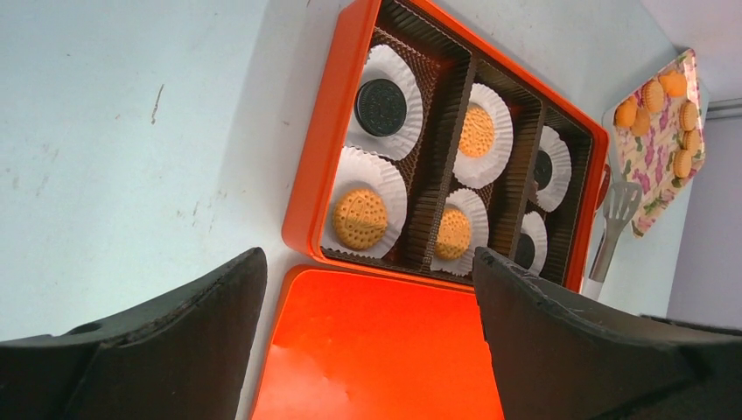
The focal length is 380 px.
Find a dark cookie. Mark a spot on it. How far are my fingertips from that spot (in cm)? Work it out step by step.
Where the fingertips would meet: at (369, 256), depth ~ 14.9 cm
Dark cookie: at (380, 108), depth ~ 30.1 cm
Forward = object depth - fingertip depth = 30.1 - 14.9 = 15.2 cm
Right of the fingertips ~ 0.7 cm
Down from the fingertips ~ -10.0 cm
Straight-line distance = sqrt(forward**2 + right**2 + down**2) = sqrt(15.2**2 + 0.7**2 + (-10.0)**2) = 18.2 cm
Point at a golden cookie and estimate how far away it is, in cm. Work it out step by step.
Location: (359, 213)
Edges: (360, 189), (360, 249)
Size in pixels = 249 - 189 = 60 px
Real size ~ 4.8 cm
Depth = focal length * real size / size in pixels = 380 * 4.8 / 60 = 30.4 cm
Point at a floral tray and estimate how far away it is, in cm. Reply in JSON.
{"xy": [642, 155], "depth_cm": 57.3}
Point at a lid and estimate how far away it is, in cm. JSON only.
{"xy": [380, 350], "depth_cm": 33.7}
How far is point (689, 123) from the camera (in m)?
0.636
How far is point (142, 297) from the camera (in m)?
0.236
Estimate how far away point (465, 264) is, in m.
0.364
